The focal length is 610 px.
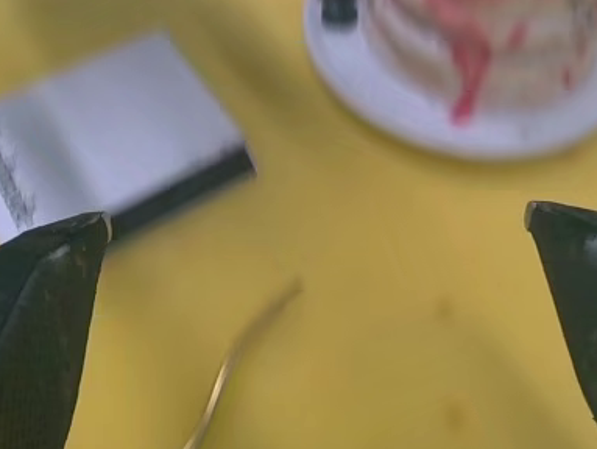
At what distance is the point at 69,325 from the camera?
0.08 metres

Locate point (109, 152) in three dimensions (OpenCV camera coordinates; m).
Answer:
(-0.063, -0.024, 0.201)

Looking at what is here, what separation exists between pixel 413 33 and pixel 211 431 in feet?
0.44

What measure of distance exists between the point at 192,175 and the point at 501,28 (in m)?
0.10

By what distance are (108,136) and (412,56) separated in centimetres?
10.5

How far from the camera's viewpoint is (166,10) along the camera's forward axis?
0.25 meters

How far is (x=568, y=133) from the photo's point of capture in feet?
0.65

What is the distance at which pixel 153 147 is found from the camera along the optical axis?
0.20 m

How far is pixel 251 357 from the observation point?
18.1cm

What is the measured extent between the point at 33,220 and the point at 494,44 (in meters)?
0.15

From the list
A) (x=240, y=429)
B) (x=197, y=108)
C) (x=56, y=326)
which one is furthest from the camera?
(x=197, y=108)

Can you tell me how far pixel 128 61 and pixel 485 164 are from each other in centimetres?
13.5

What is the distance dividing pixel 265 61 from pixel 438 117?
7.4 cm

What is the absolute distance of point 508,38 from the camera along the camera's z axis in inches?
6.86

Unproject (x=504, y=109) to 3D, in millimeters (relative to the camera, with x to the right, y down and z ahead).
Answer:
(65, -36, 193)

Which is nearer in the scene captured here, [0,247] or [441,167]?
[0,247]

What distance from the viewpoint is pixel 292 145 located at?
0.22 metres

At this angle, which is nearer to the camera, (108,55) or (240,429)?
(240,429)

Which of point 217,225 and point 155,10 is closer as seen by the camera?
point 217,225

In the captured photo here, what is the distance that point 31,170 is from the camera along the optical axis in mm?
197

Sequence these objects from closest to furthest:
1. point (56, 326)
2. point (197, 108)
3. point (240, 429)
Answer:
point (56, 326) < point (240, 429) < point (197, 108)

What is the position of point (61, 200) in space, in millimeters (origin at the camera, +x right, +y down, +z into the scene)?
(-75, -8, 191)

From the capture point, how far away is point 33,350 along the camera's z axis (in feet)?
0.23
